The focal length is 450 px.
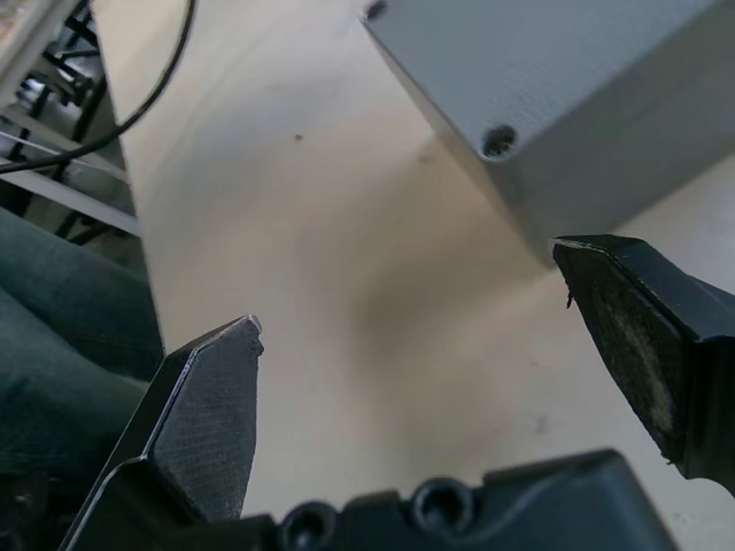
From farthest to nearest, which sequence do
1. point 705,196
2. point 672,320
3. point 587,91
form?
point 705,196, point 587,91, point 672,320

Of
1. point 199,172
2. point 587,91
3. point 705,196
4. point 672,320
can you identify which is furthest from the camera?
point 199,172

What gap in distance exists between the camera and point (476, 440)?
0.442ft

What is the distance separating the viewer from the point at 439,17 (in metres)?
0.12

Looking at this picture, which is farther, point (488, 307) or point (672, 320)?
point (488, 307)

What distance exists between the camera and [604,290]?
0.267 feet

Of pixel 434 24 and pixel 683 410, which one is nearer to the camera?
pixel 683 410

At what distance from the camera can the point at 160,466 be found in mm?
63

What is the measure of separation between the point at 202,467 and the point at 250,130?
222 mm

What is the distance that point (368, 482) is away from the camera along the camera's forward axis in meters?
0.14

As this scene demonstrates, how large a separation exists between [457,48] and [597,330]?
7.4 cm

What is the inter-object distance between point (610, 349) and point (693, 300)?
22 millimetres

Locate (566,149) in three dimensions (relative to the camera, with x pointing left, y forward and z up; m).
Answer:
(-0.044, 0.099, 0.027)

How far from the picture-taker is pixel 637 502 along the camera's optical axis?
1.78 inches

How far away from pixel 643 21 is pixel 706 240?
7.2 centimetres

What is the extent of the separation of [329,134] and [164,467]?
0.19m

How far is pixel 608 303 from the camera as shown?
0.265ft

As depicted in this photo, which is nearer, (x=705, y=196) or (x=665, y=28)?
(x=665, y=28)

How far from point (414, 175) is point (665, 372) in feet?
0.44

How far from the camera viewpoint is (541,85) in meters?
0.09

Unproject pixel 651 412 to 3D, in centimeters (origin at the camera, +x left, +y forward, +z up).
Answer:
(-4.6, 7.3, -2.3)

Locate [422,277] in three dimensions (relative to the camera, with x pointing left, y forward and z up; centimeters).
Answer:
(-2.0, 16.4, -0.2)

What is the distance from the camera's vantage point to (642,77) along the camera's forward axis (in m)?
0.09
